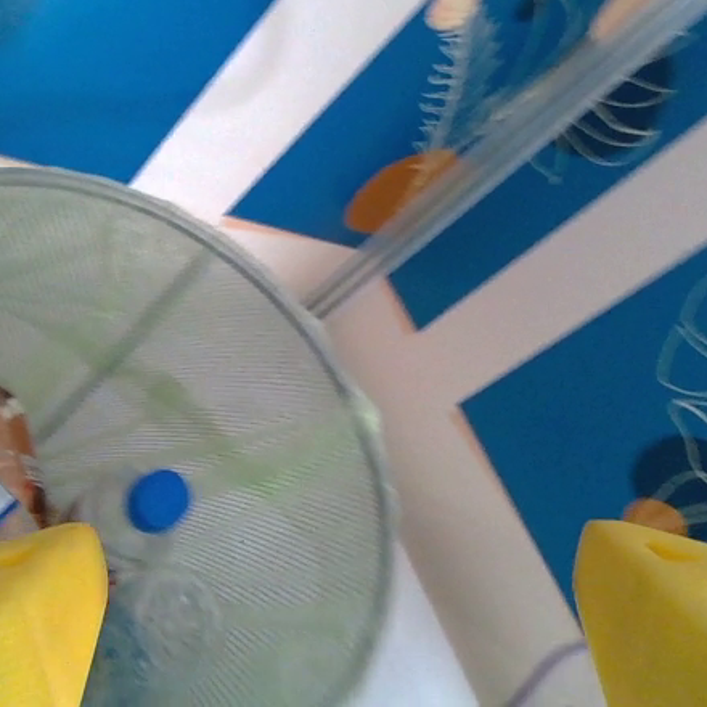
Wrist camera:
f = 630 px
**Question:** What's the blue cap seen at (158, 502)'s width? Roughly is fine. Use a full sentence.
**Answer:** The physical width of the blue cap seen at (158, 502) comes out to 32mm.

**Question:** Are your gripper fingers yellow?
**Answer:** Yes, they are.

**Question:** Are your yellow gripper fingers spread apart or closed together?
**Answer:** They are spread apart, with a wide gap between them.

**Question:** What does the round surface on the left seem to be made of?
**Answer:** It seems to be made of a fine, pale mesh with a rim around it.

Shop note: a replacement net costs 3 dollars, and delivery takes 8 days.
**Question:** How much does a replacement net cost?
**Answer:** 3 dollars.

